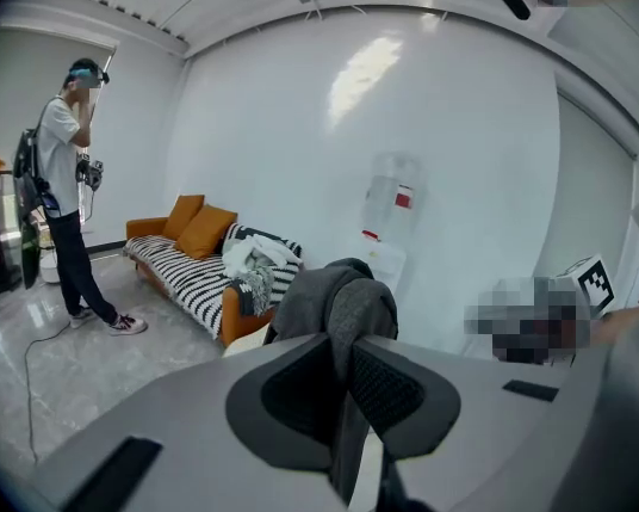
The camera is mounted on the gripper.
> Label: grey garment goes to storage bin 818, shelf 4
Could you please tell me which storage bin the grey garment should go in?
Bin 818.
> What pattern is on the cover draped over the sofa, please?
Black and white stripes.
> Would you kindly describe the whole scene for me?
This is a wide-angle view of a bright room with white walls and a shiny grey floor. A person stands on the left near an orange sofa with cushions and a patterned cover, and a white water dispenser stands against the wall. In the foreground, dark gripper jaws are at a piece of grey fabric above a pale surface.
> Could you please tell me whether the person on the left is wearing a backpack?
Yes, they are.
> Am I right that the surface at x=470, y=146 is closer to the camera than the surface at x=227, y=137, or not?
yep
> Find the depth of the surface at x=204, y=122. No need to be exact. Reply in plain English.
I'd estimate 1.5 m.
